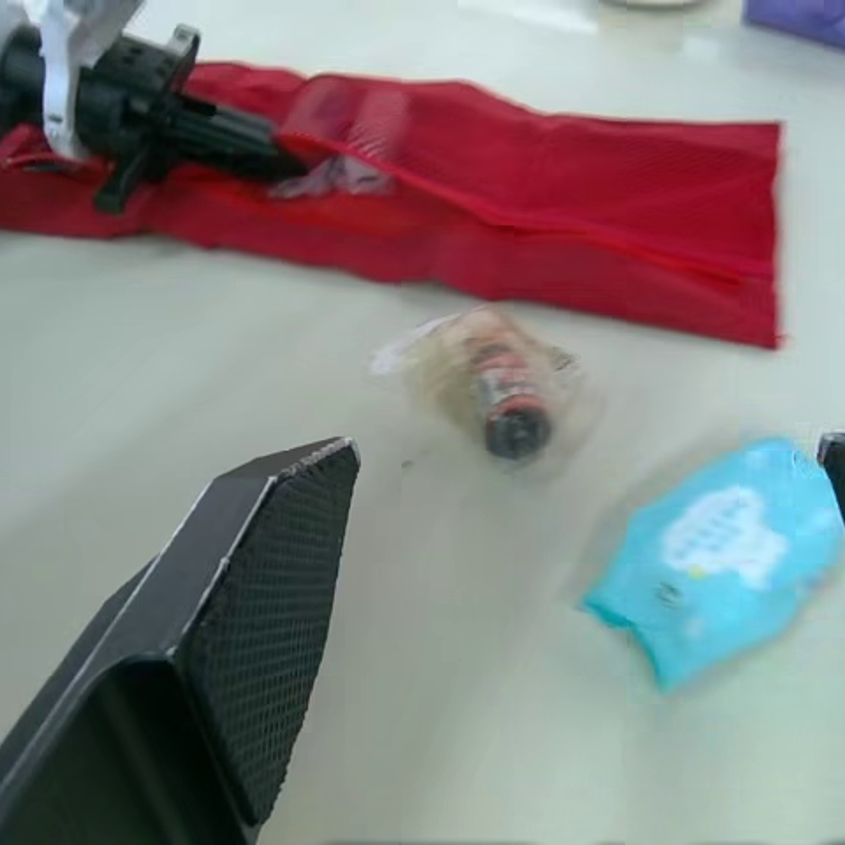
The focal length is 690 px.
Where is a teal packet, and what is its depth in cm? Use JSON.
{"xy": [715, 567], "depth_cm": 21.3}
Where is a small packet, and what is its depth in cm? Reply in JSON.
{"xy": [511, 391], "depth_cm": 27.2}
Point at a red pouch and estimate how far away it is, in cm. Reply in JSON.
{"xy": [638, 220], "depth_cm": 35.3}
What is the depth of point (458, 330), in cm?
29.6
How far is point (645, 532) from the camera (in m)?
0.225
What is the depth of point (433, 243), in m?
0.337
